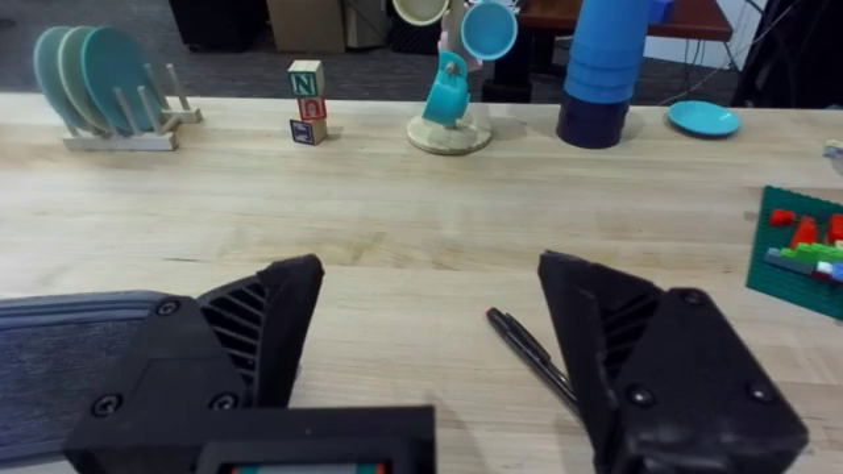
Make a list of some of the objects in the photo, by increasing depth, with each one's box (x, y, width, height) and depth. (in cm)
- black pen: [486, 308, 94, 109], 34.6 cm
- colorful toy brick: [781, 244, 62, 22], 37.2 cm
- green building block baseplate: [746, 186, 97, 134], 37.5 cm
- colorful toy brick: [764, 248, 50, 27], 38.9 cm
- colorful toy brick: [790, 217, 27, 33], 40.8 cm
- colorful toy brick: [769, 209, 27, 17], 42.7 cm
- blue cup: [461, 0, 57, 61], 48.1 cm
- blue cup: [423, 50, 47, 76], 48.8 cm
- teal plate: [33, 26, 58, 104], 49.3 cm
- wooden alphabet block: [288, 61, 37, 36], 50.7 cm
- teal plate: [82, 28, 80, 106], 51.8 cm
- colorful toy brick: [298, 96, 29, 25], 53.2 cm
- wooden mug stand: [63, 65, 140, 86], 54.0 cm
- wooden alphabet block: [290, 118, 38, 27], 54.8 cm
- teal plate: [668, 101, 72, 36], 57.7 cm
- cardboard box: [267, 0, 78, 53], 312.5 cm

